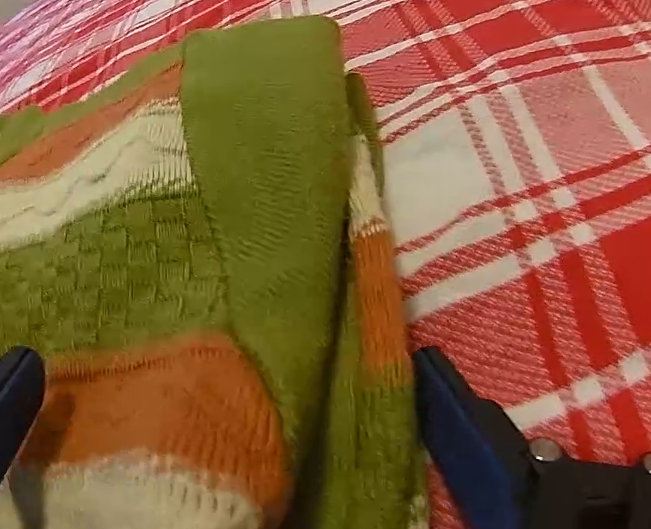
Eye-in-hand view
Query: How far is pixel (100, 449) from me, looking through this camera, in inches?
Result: 3.0
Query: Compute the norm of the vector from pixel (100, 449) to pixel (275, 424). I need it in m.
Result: 0.035
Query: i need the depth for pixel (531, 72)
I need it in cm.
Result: 15.3
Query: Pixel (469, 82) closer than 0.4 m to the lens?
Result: yes
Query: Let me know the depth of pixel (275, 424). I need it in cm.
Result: 7.8
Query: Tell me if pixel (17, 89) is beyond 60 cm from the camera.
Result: no
